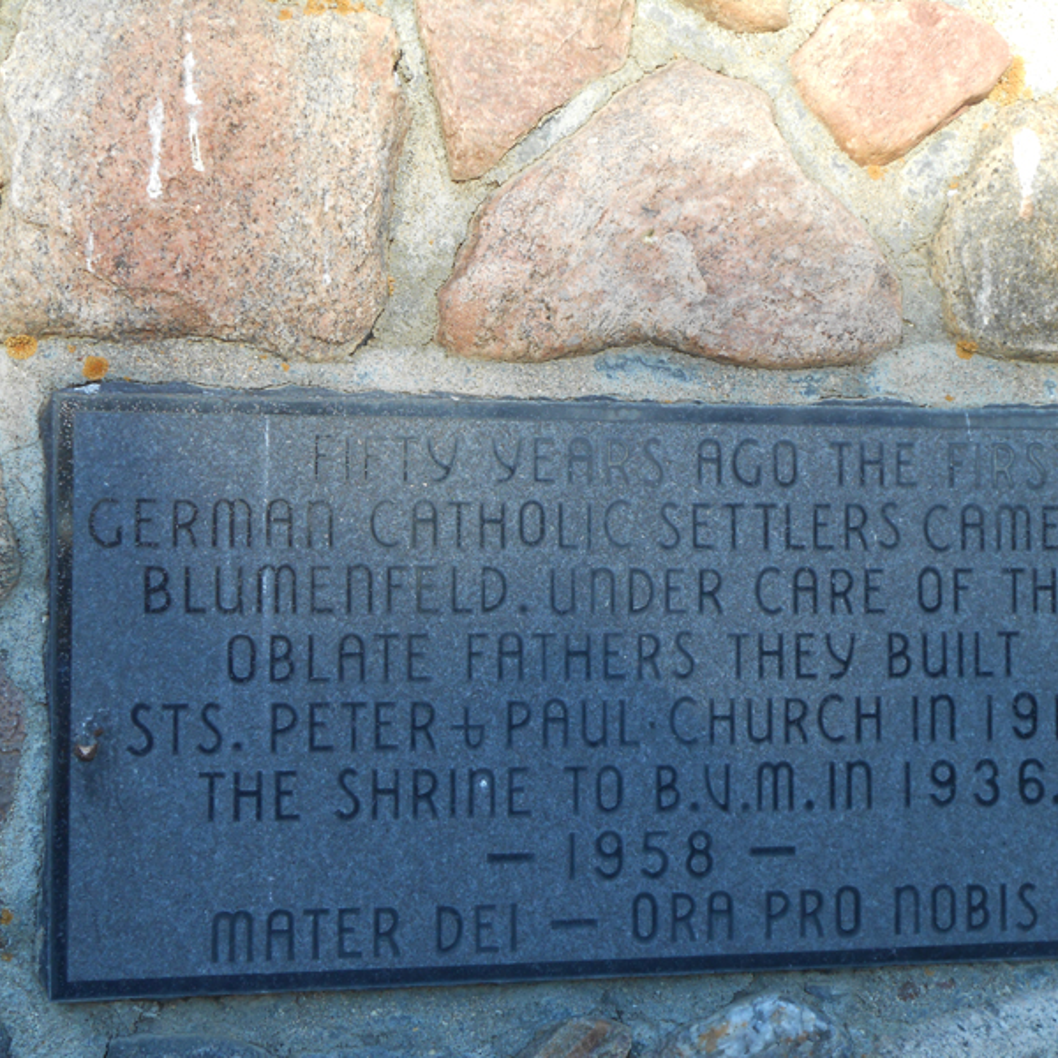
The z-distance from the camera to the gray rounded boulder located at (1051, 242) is 82.5 cm.
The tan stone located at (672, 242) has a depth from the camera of 80.3 cm.
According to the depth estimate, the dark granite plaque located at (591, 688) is 79.6 cm from the camera.
